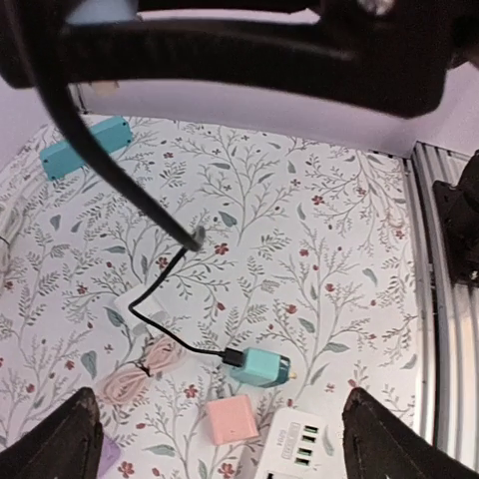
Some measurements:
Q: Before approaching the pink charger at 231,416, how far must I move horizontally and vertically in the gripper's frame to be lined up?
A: right 0.9 cm and down 18.0 cm
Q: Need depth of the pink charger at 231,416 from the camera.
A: around 27.9 cm
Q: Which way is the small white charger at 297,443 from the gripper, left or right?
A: right
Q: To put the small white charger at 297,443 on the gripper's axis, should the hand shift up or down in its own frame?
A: down
